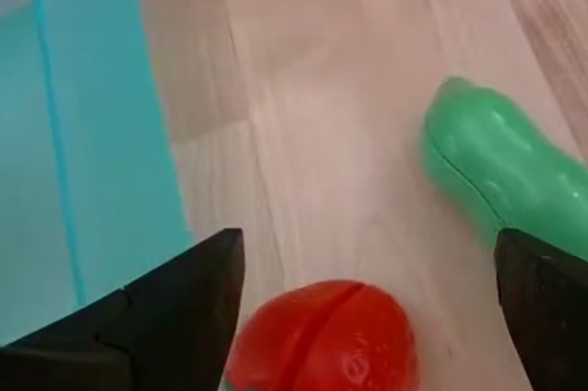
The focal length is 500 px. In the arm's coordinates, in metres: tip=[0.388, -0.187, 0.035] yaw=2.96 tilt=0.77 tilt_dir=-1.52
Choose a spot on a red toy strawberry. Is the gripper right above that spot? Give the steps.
Red toy strawberry: pixel (320, 365)
Where the gripper would land: (391, 282)
Offset right in the image ~ -0.011 m
Offset up in the image ~ -0.022 m
Image right, in the arm's axes = (cos(yaw), sin(yaw)) = (cos(2.96), sin(2.96)) = (-0.984, 0.181)
Image up, in the arm's axes = (-sin(yaw), cos(yaw)) = (-0.181, -0.984)
Move = offset right * image right + offset up * image up = -0.011 * (-0.984, 0.181) + (-0.022) * (-0.181, -0.984) = (0.015, 0.020) m
Target = tip + move = (0.388, -0.187) + (0.015, 0.020) = (0.403, -0.167) m
Distance to move = sqrt(0.015**2 + 0.020**2) = 0.025 m
Lined up (within 0.02 m)? 0.025 >= 0.02, so no
